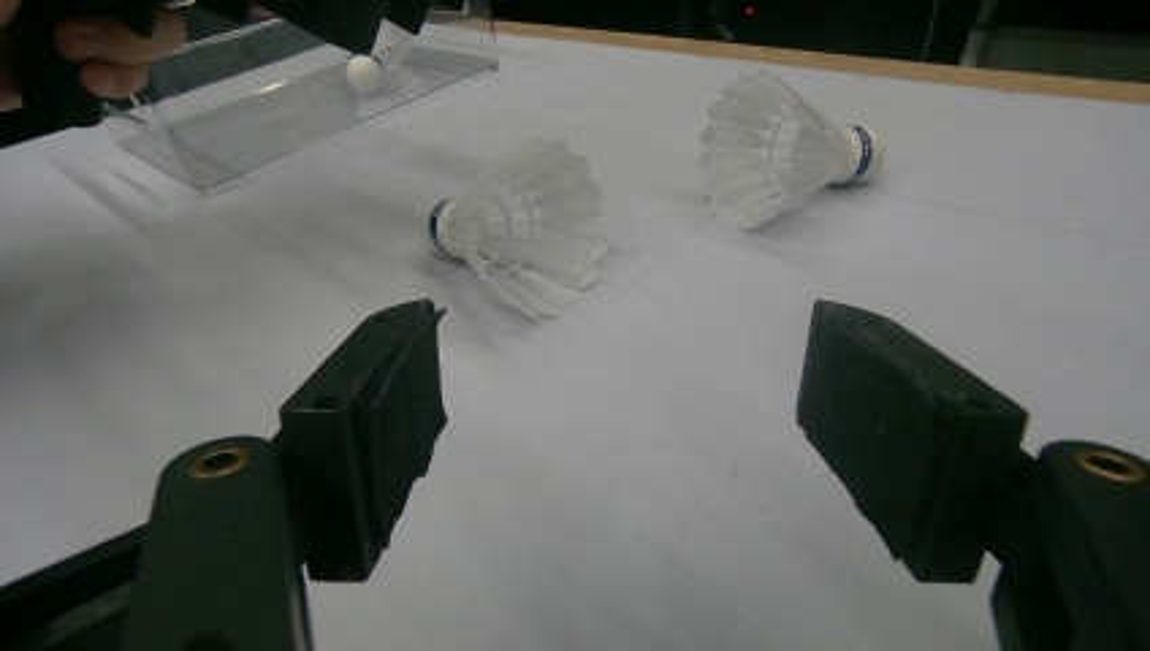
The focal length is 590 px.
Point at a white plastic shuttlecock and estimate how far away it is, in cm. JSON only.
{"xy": [779, 153], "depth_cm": 25.6}
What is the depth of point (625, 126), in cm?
35.9
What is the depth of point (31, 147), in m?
0.436
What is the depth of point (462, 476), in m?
0.172
